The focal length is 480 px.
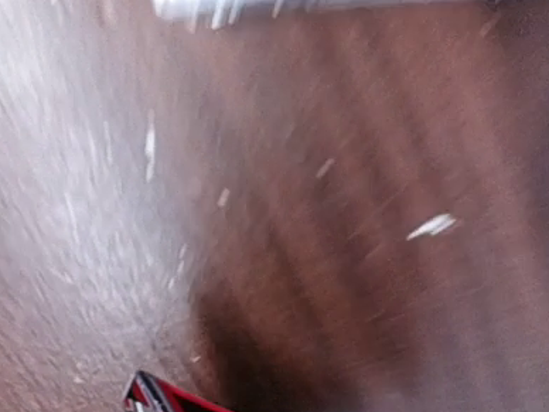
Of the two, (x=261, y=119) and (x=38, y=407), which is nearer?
(x=261, y=119)

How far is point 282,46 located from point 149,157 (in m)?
0.032

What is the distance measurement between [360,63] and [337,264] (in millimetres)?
39

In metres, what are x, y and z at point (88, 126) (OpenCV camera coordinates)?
(-0.035, -0.015, 0.086)

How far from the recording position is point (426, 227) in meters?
0.091

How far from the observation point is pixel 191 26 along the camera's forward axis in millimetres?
81

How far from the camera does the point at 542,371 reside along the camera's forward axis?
101mm

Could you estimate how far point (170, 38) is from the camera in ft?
0.268

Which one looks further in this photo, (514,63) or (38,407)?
(38,407)

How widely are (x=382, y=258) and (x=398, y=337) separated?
19 millimetres

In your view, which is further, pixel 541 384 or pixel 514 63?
pixel 541 384

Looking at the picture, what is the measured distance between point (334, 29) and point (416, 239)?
43 millimetres

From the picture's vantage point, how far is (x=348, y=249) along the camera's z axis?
0.093 metres

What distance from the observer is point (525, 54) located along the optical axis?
81 millimetres

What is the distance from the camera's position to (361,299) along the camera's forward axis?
0.313 feet

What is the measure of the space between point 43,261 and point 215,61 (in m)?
0.055

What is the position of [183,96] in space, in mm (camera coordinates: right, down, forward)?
(-17, -20, 85)

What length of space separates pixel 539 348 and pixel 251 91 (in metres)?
0.088

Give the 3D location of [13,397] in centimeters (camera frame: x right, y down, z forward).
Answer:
(-6.9, 4.8, 10.5)

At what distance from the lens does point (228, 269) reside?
0.094m

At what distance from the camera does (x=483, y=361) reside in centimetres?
10.0
